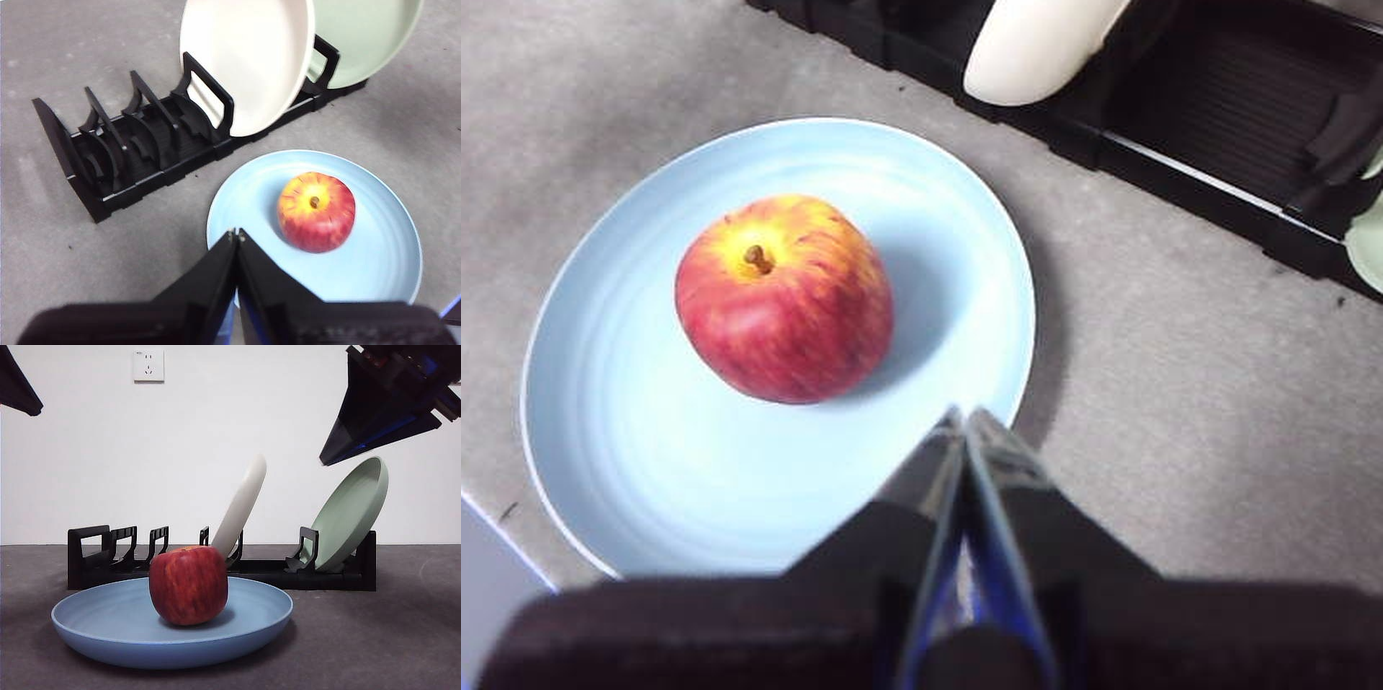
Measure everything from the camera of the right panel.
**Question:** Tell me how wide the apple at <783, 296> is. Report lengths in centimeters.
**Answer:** The apple at <783, 296>: about 6.7 cm.

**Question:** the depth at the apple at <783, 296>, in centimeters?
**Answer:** 24.3 cm from the camera.

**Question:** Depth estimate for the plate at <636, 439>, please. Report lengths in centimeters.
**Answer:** I'd say 29.6 cm.

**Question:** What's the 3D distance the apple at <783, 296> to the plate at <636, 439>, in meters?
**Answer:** Close to 0.104 m.

